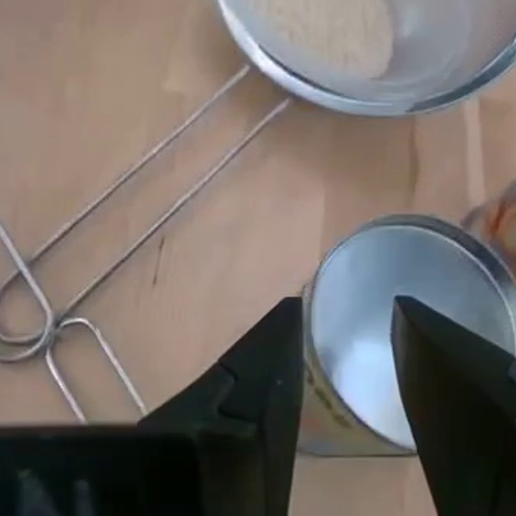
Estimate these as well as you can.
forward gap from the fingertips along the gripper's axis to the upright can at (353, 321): 15 millimetres
